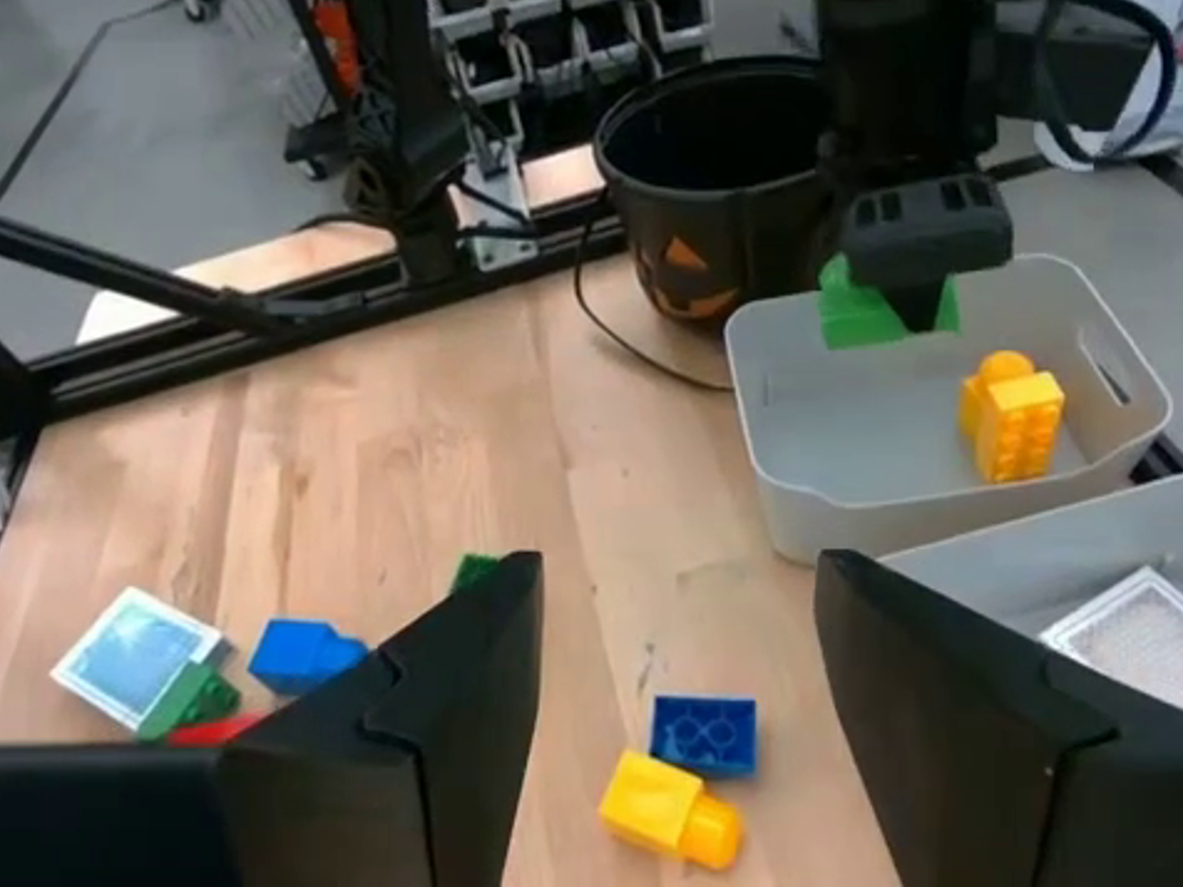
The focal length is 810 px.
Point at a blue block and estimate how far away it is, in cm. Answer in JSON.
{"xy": [704, 726], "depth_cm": 37.6}
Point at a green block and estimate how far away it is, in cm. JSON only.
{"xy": [195, 701], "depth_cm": 42.7}
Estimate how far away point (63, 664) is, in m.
0.47
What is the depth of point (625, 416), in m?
0.54
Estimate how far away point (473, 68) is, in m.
2.09
